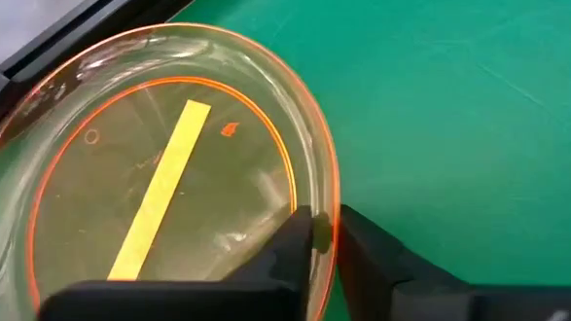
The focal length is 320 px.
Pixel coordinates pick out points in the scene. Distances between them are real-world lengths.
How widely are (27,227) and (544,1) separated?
23.8 centimetres

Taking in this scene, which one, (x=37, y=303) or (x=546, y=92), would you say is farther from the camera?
(x=37, y=303)

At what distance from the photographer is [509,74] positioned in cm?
11.7

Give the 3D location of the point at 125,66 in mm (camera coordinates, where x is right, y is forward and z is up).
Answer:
(-76, 150, 45)

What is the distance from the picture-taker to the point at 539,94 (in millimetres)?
112

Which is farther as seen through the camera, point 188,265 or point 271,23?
point 271,23

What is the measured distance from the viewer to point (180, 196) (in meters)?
0.133

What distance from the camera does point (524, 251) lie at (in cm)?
10.1

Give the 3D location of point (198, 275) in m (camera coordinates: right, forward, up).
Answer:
(-0.033, 0.122, -0.045)

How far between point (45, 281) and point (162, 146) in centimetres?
7.5

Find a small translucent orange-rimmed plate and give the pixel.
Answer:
[163, 180]

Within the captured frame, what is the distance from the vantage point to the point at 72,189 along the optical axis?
0.469ft

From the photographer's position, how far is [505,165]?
10.9 centimetres

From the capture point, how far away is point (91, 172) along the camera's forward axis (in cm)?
14.3

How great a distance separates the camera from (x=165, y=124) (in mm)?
143

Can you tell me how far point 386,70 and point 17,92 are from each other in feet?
0.576

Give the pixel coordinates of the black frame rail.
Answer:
(86, 28)

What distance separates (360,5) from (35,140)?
0.164m

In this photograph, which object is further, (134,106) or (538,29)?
(134,106)
